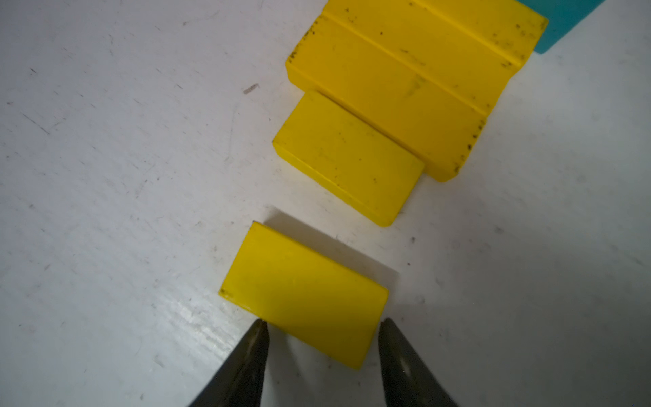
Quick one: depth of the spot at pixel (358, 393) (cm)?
10cm

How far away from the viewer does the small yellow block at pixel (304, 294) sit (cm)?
9cm

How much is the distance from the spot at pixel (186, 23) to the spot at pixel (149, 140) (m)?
0.06m

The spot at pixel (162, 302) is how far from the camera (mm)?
101mm

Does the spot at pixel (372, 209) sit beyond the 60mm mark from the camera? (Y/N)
Y

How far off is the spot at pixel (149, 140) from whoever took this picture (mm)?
111mm

